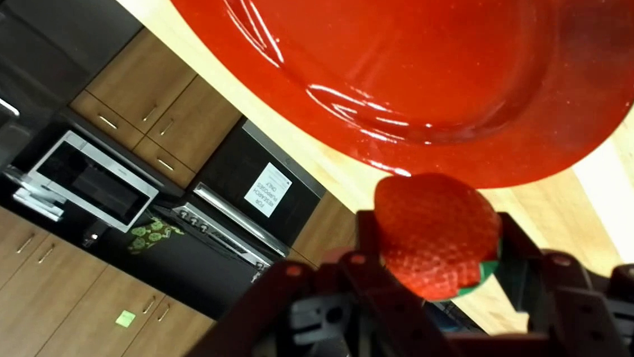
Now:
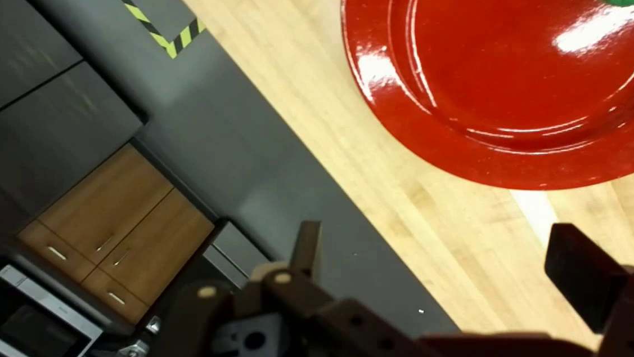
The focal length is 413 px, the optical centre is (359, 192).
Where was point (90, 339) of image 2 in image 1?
[148, 198]
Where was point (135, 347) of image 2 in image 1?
[185, 208]
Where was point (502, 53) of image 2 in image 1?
[347, 31]
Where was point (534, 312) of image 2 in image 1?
hidden
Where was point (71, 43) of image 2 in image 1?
out of view
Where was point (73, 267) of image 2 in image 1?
[124, 135]
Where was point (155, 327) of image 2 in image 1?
[202, 192]
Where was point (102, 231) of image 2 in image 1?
[145, 102]
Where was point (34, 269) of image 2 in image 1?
[91, 135]
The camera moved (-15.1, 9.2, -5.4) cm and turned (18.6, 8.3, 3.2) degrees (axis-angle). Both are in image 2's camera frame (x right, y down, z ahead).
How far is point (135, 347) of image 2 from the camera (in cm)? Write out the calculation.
Match in image 1: (185, 208)
Lens distortion: small
With the camera's turn undone = (185, 208) rotated by (-18.6, -8.3, -3.2) degrees = (97, 370)
Disparity in x = 97 − 135 = -38 px
Pixels from centre = 97 − 359 = -262 px
Depth = (focal length × move right − pixels from centre × move ahead) ÷ disparity = (413 × (-15.1) − (-262) × (-5.4)) ÷ (-38) = (-6236.3 − 1414.8) ÷ (-38) = -7651.1 ÷ (-38) = 201.3 cm
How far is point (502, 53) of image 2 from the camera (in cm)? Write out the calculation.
Match in image 1: (347, 31)
Lens distortion: small
With the camera's turn undone = (347, 31) rotated by (-18.6, -8.3, -3.2) degrees = (284, 174)
Disparity in x = 284 − 502 = -218 px
Pixels from centre = 284 − 359 = -75 px
Depth = (focal length × move right − pixels from centre × move ahead) ÷ disparity = (413 × (-15.1) − (-75) × (-5.4)) ÷ (-218) = (-6236.3 − 405) ÷ (-218) = -6641.3 ÷ (-218) = 30.5 cm
